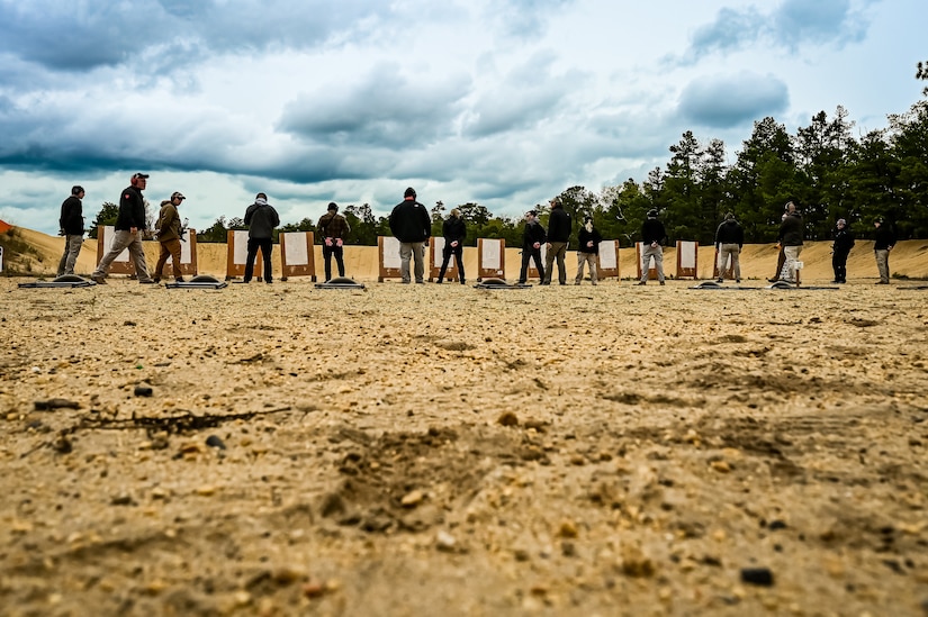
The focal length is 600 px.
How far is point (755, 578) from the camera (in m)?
1.73
